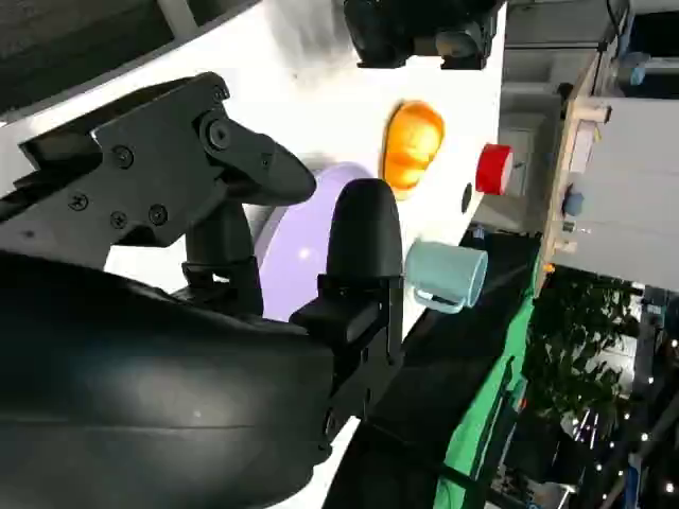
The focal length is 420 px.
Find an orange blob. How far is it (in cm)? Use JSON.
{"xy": [412, 144], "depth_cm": 42.7}
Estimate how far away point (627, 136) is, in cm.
197.3
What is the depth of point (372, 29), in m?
0.260
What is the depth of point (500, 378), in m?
1.067
